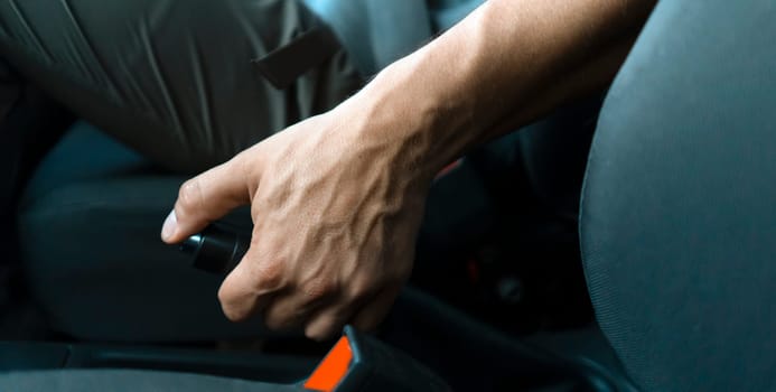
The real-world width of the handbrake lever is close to 3.8 centimetres.
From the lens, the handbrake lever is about 63.3 centimetres away.
